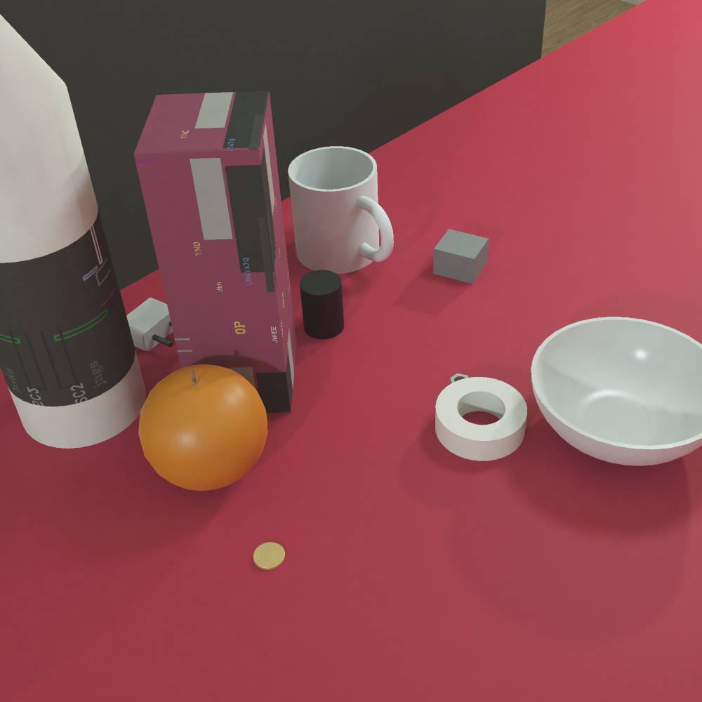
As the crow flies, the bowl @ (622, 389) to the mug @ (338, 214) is 256 mm.
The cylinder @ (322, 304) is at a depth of 683 mm.
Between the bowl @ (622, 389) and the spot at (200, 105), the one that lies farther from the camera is the bowl @ (622, 389).
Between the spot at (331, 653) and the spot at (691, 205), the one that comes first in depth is the spot at (331, 653).
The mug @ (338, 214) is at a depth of 730 mm.
